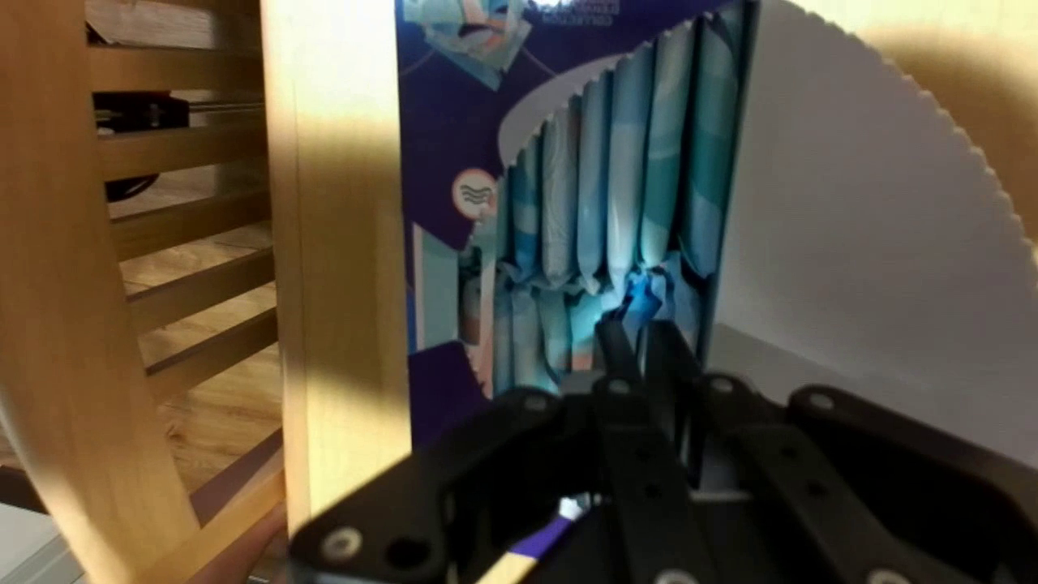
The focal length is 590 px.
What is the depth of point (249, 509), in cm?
41.1
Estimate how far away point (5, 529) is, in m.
1.586
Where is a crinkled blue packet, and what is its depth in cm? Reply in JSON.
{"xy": [560, 144], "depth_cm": 16.5}
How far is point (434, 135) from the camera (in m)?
0.167
